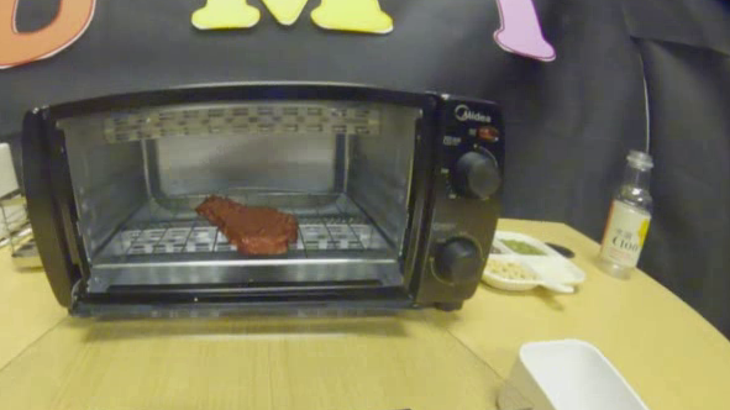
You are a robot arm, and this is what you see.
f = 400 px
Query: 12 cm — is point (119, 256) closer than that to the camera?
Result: No
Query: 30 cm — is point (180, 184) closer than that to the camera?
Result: No
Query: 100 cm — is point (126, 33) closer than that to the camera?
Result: Yes
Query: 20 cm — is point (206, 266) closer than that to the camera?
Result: No
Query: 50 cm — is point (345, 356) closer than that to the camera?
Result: Yes
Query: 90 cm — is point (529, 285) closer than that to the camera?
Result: Yes
